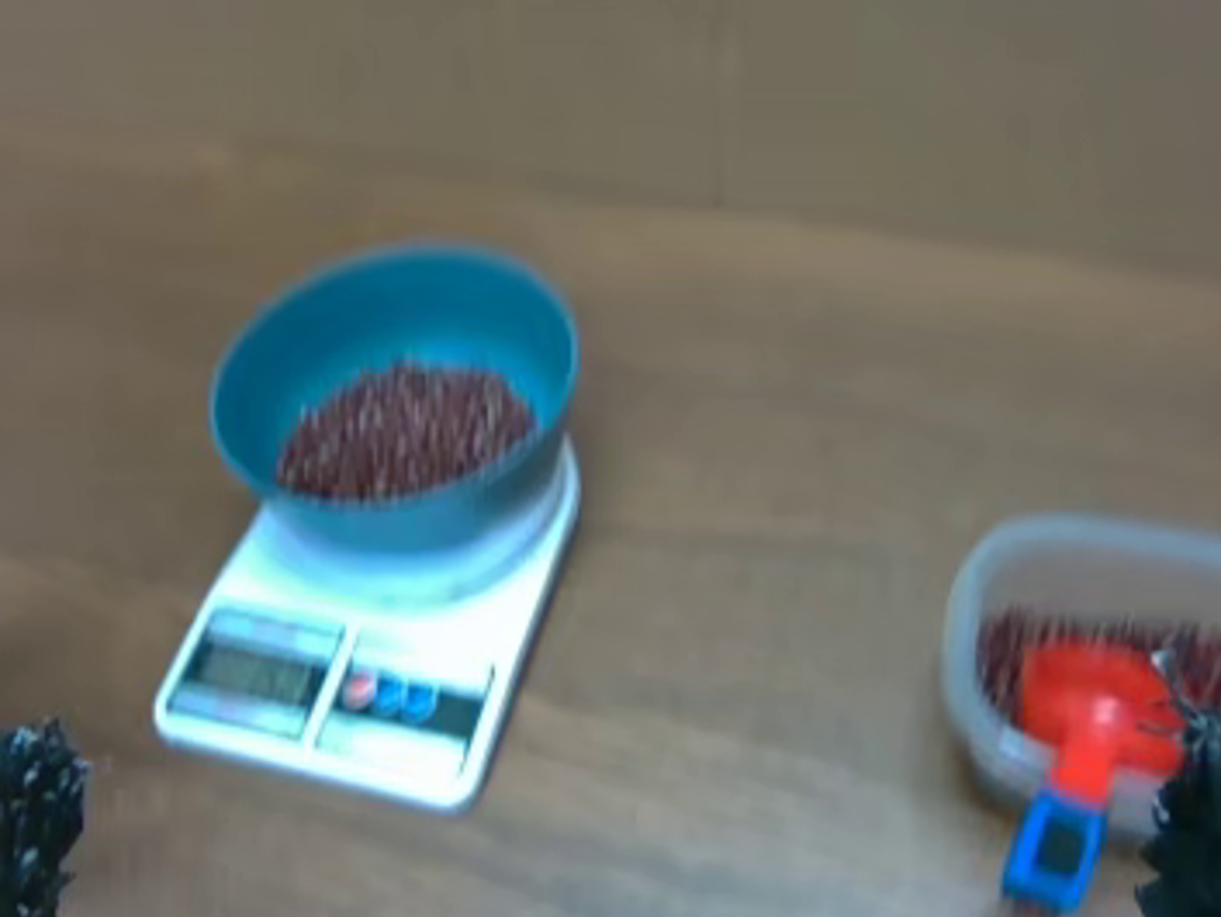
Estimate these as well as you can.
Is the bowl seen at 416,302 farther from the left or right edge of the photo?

Right

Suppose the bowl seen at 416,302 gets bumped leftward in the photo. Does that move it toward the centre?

No

